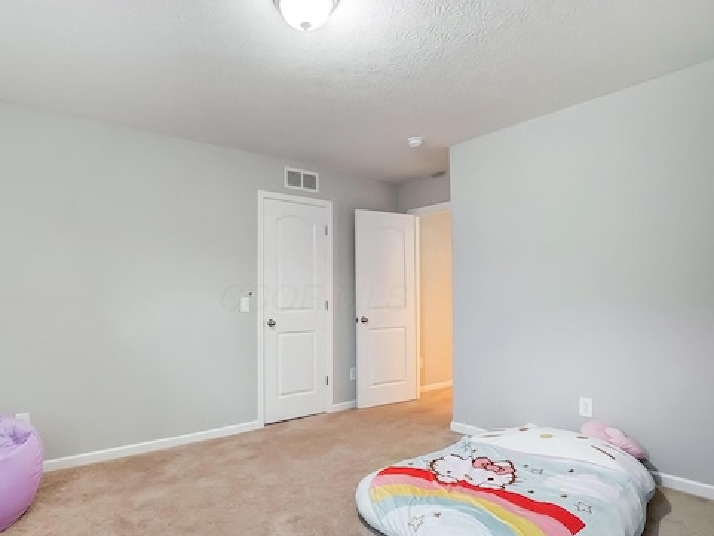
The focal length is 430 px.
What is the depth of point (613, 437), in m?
2.64
